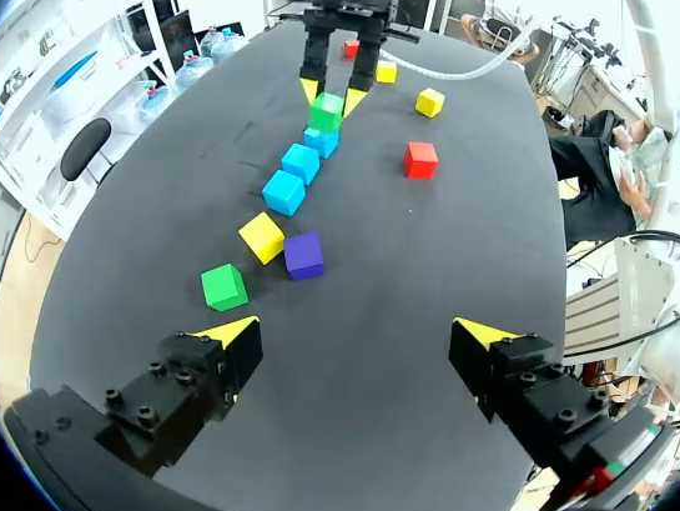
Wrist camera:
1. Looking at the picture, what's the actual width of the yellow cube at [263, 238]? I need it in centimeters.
4 centimeters
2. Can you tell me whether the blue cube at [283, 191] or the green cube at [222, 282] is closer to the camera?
the green cube
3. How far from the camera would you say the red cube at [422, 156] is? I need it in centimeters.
27 centimeters
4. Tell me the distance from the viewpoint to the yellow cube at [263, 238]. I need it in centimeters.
22 centimeters
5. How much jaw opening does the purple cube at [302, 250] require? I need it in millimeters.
29 millimeters
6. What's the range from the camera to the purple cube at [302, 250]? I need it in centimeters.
22 centimeters
